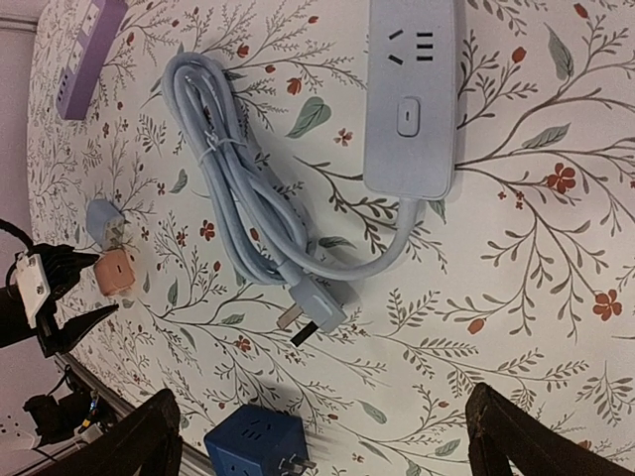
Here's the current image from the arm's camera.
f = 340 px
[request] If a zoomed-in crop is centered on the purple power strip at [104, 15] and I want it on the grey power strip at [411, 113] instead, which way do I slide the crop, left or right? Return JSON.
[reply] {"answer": "right"}
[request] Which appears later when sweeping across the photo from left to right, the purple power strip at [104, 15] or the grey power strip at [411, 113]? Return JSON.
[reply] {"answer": "the grey power strip"}
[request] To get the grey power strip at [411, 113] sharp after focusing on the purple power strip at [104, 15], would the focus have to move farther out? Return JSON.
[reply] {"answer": "no"}
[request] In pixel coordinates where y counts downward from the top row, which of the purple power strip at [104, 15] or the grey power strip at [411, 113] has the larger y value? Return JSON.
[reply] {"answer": "the grey power strip"}
